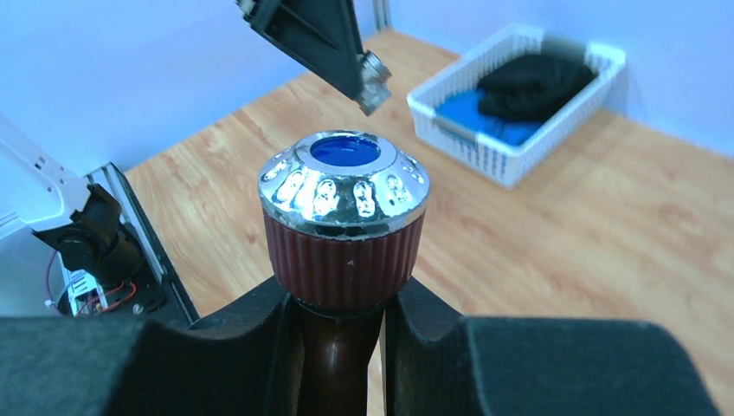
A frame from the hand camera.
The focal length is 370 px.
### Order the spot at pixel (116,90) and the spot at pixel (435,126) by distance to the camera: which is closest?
spot at pixel (435,126)

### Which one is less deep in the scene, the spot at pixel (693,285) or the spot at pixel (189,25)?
spot at pixel (693,285)

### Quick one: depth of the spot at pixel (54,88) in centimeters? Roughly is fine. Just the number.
63

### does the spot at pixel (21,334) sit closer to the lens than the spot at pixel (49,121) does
Yes.

